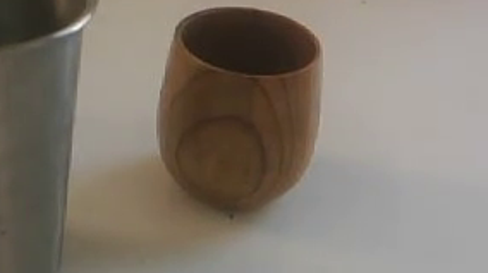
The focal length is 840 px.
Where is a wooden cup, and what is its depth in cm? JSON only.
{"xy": [210, 133], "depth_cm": 36.1}
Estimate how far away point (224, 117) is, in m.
0.36
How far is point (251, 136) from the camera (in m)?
0.36
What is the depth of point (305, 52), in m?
0.39
